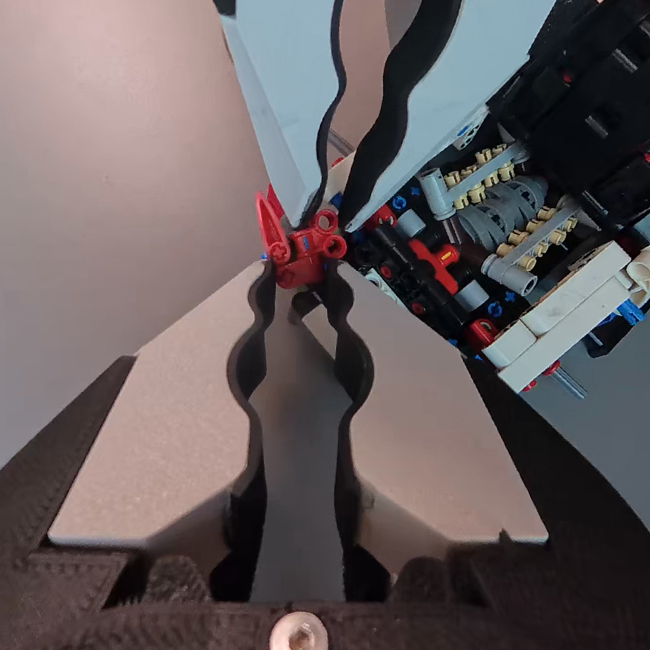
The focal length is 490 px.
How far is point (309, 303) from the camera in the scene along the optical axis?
16.0 cm

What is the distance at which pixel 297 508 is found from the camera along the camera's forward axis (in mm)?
159

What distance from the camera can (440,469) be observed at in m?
0.07

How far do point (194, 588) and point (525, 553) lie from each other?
0.138ft

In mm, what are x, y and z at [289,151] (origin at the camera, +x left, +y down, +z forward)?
(9, -41, 112)

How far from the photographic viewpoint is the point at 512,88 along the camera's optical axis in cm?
15.1

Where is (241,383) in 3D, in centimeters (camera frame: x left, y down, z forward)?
(1.7, 1.2, 9.8)

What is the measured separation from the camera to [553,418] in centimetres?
18.6

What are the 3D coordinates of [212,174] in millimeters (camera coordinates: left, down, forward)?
(45, -60, 187)

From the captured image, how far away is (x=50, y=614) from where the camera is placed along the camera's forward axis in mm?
56

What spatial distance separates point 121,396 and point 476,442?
0.06m

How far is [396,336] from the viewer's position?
4.04 inches

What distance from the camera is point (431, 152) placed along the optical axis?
12.0 cm

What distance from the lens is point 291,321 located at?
0.579ft
